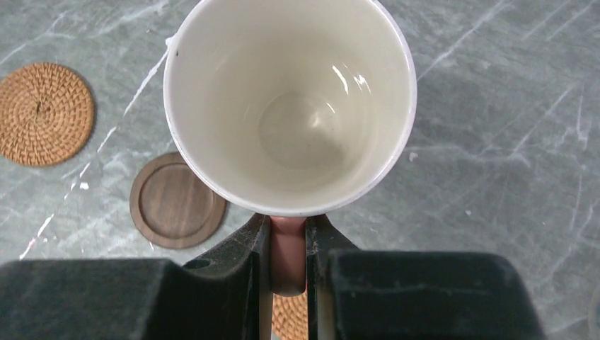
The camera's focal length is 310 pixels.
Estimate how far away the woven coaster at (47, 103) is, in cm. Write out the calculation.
Physical span ≈ 9.8 cm
Edges: (47, 63), (47, 164)
Span in pixels = 164 - 63 = 101 px
Depth = focal length × physical span / span in pixels = 310 × 9.8 / 101 = 30.1 cm
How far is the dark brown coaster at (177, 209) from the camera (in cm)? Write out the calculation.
Physical span ≈ 8.8 cm
Edges: (139, 172), (205, 239)
Span in pixels = √((205 - 139)² + (239 - 172)²) = 94 px
Depth = focal length × physical span / span in pixels = 310 × 8.8 / 94 = 29.0 cm
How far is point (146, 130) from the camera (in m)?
0.295
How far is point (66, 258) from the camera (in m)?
0.278
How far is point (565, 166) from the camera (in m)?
0.302
